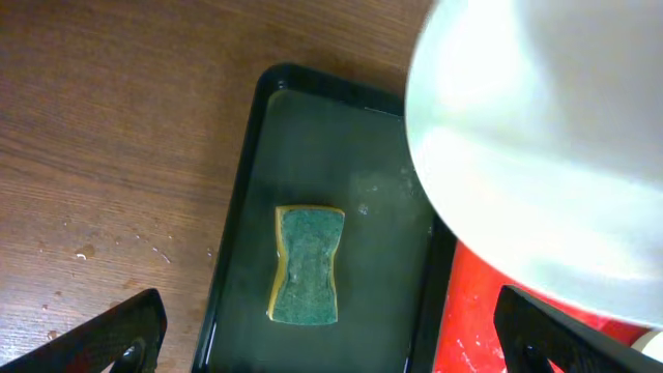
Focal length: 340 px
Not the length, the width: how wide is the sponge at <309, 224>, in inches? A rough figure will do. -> 2 in
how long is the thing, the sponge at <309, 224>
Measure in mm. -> 97 mm
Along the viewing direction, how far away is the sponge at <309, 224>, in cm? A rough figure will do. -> 27 cm
